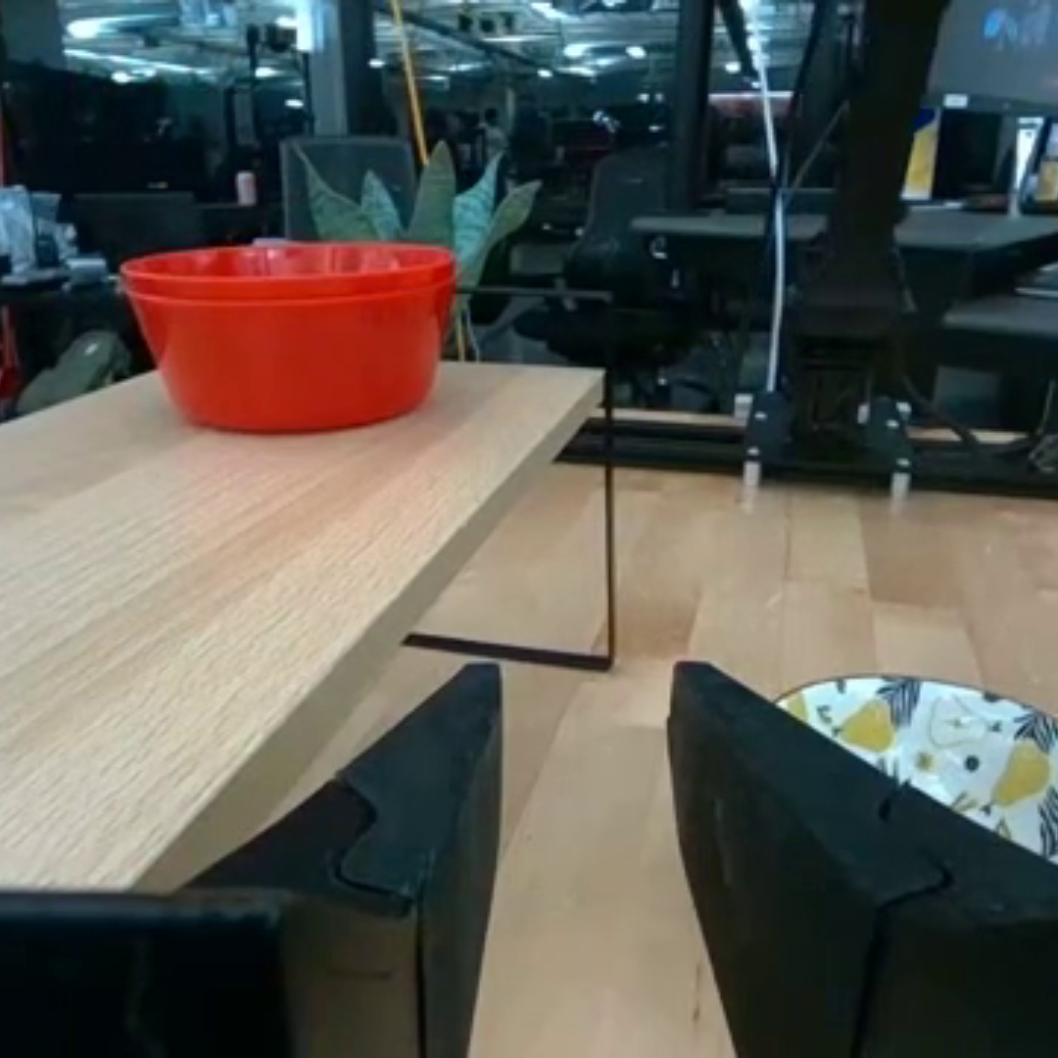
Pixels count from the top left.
Should a rope on the patterned bowl at pixel (x=988, y=753) be pulled leftwards to centre it in the frame?
Answer:
yes
If the robot grabbed at the view's centre and missed the patterned bowl at pixel (x=988, y=753), on which side of the patterned bowl at pixel (x=988, y=753) did that attempt land, left or right?
Answer:
left
